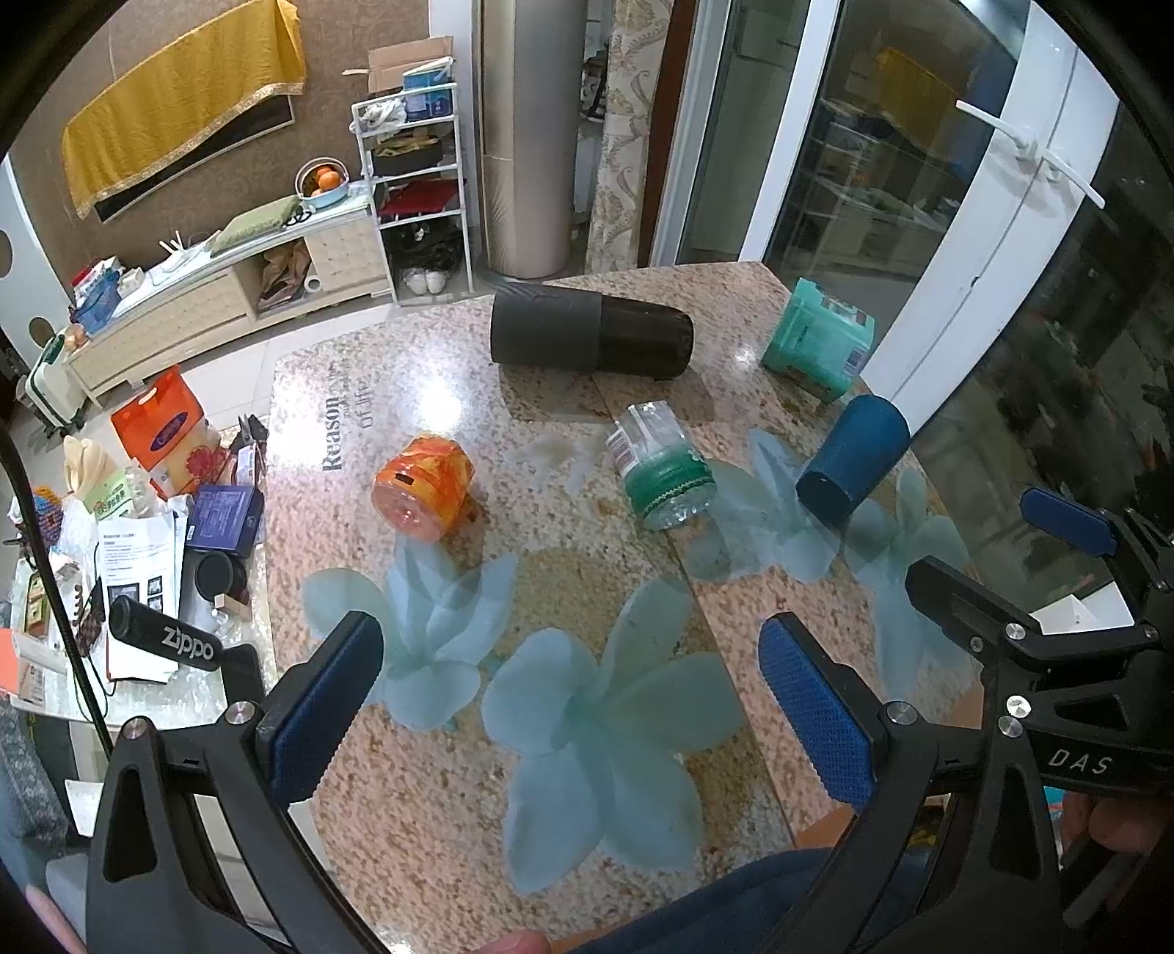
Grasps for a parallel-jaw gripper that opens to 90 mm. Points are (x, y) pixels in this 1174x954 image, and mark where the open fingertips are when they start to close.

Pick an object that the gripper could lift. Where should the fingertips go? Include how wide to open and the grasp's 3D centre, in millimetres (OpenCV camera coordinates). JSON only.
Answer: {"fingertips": [[377, 523], [472, 449]], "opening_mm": 89, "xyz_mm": [-110, -2, 313]}

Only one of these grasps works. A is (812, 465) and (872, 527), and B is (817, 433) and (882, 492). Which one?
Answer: B

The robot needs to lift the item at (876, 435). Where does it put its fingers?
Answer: [[825, 426], [890, 482]]

